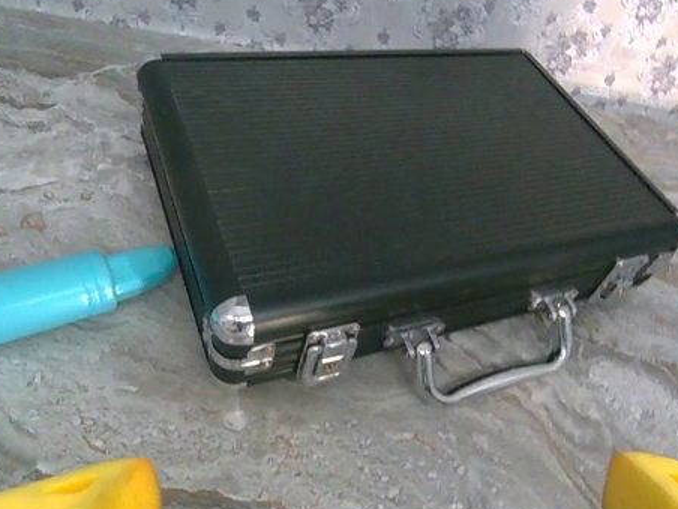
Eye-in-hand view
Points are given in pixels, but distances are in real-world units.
How far is it from pixel (113, 298) over to pixel (341, 394)? Round it.
12 centimeters.

what depth is pixel (113, 298) at
Round it.
30 centimeters.

depth of pixel (24, 256)
Round it.
33 centimeters.

Is pixel (668, 99) farther from the camera than pixel (170, 254), or is it the other way around?
Pixel (668, 99).

Give me the range from the camera to pixel (377, 344). Round it.
30 centimeters.

What's the distance to pixel (365, 283) from the camera position? Round it.
27 centimeters.

i need the depth for pixel (341, 394)
Round it.
31 centimeters.

